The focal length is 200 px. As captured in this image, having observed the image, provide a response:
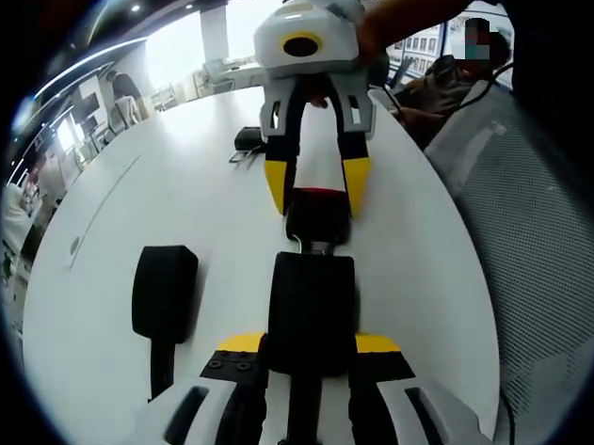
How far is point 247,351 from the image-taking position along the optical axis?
7.7 centimetres

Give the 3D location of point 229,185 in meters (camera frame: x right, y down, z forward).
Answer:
(-0.078, -0.043, 0.218)

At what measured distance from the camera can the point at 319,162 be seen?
0.775ft

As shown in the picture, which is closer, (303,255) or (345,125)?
(303,255)

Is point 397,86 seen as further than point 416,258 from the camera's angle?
Yes

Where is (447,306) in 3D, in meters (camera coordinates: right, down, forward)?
(0.121, 0.065, 0.116)

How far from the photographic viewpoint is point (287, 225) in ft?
0.52

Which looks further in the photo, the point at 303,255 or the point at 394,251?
the point at 394,251

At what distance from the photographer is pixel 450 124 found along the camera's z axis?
0.21 metres

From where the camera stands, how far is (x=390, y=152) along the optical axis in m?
0.25

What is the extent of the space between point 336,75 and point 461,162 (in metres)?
0.21

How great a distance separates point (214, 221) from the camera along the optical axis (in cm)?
18.4

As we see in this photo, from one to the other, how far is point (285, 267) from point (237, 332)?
6.0cm

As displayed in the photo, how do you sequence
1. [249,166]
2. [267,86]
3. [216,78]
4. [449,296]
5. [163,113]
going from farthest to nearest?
[216,78], [163,113], [249,166], [267,86], [449,296]

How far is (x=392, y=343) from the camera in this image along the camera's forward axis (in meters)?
0.07

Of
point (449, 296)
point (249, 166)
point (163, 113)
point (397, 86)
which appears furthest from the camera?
point (397, 86)

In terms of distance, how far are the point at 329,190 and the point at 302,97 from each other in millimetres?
94

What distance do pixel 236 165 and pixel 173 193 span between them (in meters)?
0.09

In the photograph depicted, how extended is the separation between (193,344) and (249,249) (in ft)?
0.30

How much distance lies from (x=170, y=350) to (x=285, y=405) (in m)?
0.09

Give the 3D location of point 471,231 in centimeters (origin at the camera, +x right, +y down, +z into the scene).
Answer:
(21.6, 0.6, 17.8)

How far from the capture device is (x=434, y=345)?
0.10m

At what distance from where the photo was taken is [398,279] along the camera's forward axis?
0.14 meters
